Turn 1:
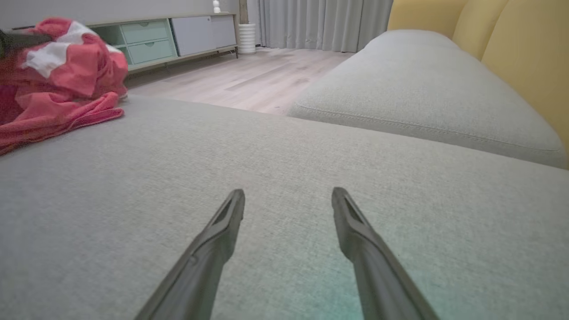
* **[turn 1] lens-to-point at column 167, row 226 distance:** 15.6 cm.
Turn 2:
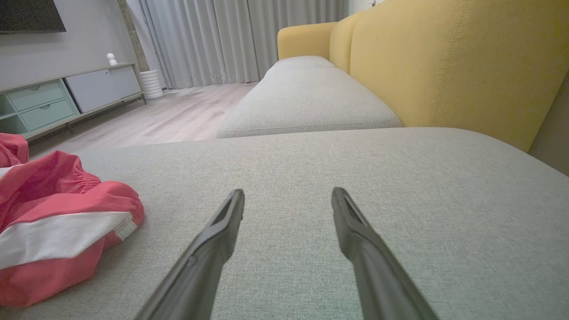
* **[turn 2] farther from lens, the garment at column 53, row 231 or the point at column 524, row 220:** The point at column 524, row 220.
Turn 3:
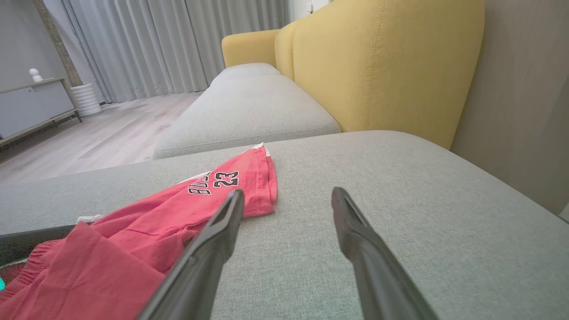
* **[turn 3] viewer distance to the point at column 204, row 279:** 6.6 cm.
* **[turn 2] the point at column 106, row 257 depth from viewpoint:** 20.6 cm.
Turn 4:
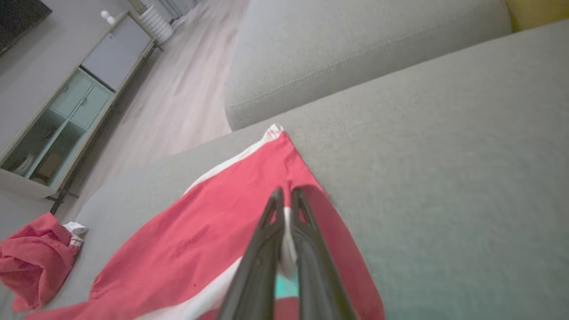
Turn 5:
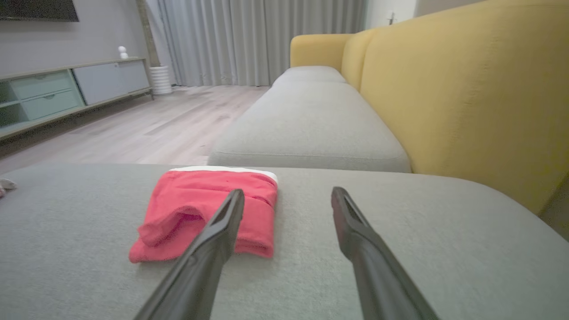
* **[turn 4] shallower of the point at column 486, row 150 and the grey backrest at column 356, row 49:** The point at column 486, row 150.
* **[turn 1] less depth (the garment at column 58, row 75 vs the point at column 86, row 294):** The point at column 86, row 294.
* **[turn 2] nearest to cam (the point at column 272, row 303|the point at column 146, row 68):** The point at column 272, row 303.
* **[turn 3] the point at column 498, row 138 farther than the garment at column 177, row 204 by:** 27.7 cm.
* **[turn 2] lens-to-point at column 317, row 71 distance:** 124.1 cm.
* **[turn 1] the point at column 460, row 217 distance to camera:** 16.0 cm.
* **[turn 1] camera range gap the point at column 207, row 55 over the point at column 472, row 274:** 271.5 cm.
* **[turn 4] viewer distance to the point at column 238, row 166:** 28.8 cm.
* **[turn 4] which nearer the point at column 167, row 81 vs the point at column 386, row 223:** The point at column 386, row 223.
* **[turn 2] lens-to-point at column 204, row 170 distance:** 32.2 cm.
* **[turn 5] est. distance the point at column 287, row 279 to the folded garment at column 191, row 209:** 11.3 cm.
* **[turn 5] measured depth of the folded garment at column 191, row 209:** 20.4 cm.
